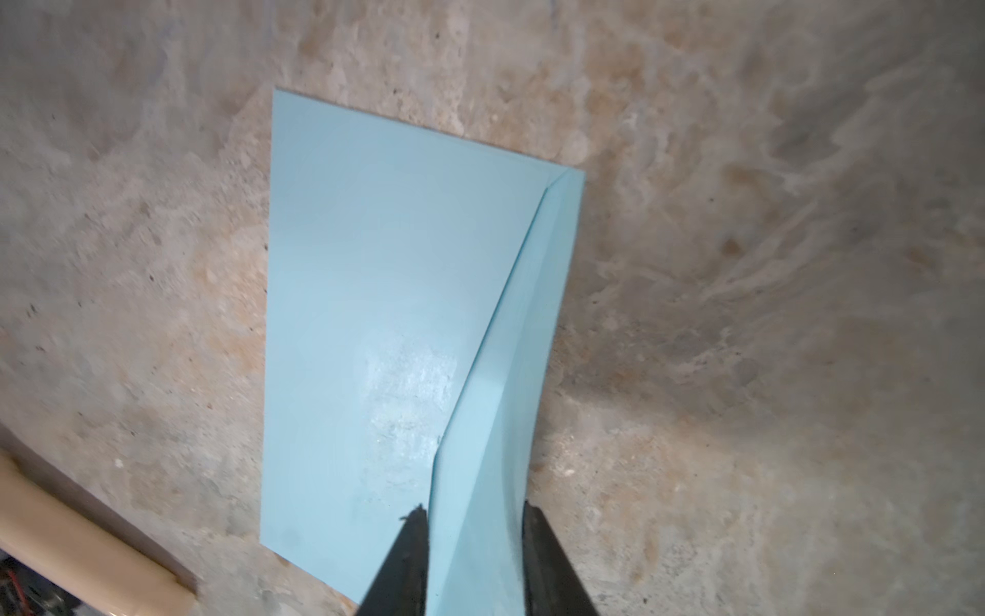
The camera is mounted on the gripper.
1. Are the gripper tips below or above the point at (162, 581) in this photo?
In the photo, the gripper tips are above the point at (162, 581).
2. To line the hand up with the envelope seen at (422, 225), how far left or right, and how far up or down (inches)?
Needs 0.7 inches to the left and 2.5 inches up to point at the envelope.
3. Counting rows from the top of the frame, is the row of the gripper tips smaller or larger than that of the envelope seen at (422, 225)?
The row number is larger for the gripper tips.
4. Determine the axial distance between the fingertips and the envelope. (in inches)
Something like 2.5 inches.
